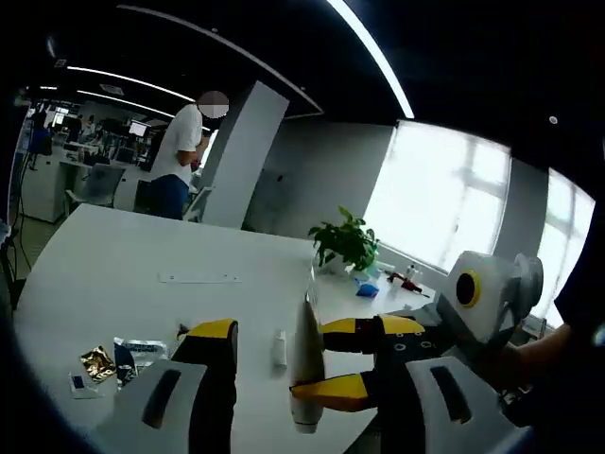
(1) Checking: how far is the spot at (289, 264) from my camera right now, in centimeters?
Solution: The spot at (289, 264) sits about 100.6 centimeters away.
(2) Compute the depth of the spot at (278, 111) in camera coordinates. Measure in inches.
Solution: The spot at (278, 111) sits about 114.7 inches away.
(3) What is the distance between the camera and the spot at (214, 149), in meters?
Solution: Close to 2.849 meters.
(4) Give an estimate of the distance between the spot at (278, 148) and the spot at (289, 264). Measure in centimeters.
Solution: Somewhere around 357.8 centimeters.
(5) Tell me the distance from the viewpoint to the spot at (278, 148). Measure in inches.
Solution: Around 158.3 inches.
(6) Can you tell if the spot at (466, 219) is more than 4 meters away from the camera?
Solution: Nope.
